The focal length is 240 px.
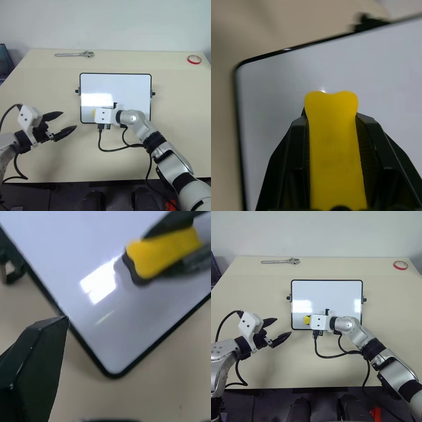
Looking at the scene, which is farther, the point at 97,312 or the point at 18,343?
the point at 97,312

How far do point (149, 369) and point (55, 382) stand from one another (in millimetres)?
109

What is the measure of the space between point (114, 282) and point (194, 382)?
0.10 metres

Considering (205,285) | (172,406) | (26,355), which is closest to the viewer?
(26,355)

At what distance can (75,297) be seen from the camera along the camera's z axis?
184 millimetres

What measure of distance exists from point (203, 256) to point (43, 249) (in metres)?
0.12

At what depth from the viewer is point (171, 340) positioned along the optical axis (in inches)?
7.79

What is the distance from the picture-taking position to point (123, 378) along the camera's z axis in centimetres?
18.3

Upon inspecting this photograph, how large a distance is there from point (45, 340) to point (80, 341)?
4.05 inches

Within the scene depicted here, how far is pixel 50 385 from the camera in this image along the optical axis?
0.279ft

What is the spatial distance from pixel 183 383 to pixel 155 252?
3.95 inches

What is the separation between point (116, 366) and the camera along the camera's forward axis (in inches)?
7.23

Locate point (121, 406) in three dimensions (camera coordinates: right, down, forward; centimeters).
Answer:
(1.2, 6.3, 17.1)

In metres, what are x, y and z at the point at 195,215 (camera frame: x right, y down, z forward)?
(0.067, -0.076, 0.171)

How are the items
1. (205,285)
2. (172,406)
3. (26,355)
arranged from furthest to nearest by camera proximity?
1. (205,285)
2. (172,406)
3. (26,355)

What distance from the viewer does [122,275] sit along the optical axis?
0.637 ft

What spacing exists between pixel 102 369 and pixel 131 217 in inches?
5.08

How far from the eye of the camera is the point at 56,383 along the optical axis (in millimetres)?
92

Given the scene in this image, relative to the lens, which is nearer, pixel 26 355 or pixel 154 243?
pixel 26 355

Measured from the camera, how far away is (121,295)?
0.631ft

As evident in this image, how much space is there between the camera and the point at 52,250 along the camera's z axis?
185mm

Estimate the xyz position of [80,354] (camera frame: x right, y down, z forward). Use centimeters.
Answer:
(-1.9, 3.0, 19.7)

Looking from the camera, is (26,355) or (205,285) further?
(205,285)
